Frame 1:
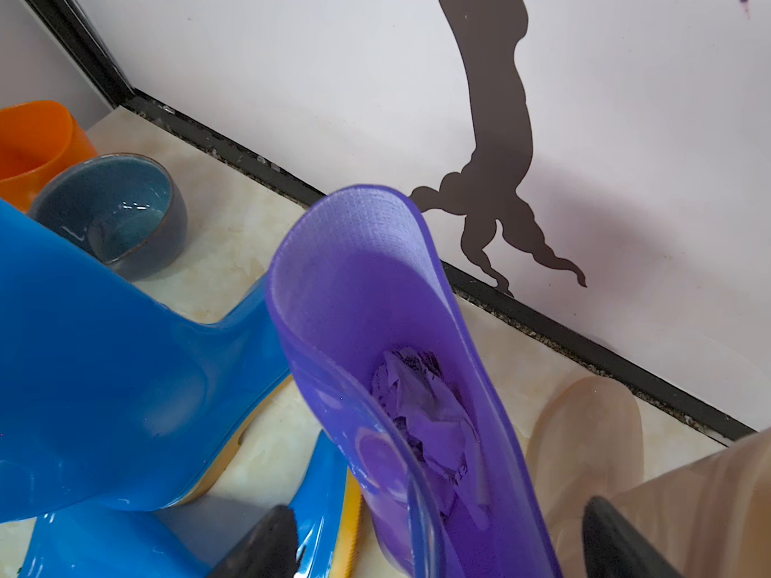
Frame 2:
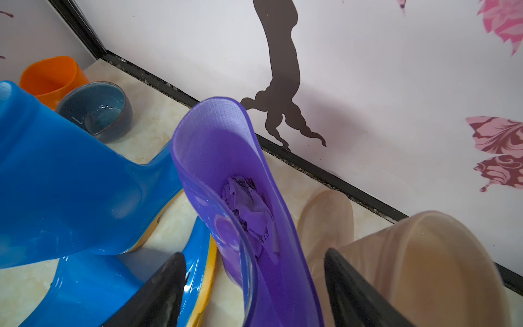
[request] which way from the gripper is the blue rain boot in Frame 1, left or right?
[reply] left
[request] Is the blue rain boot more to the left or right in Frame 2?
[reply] left
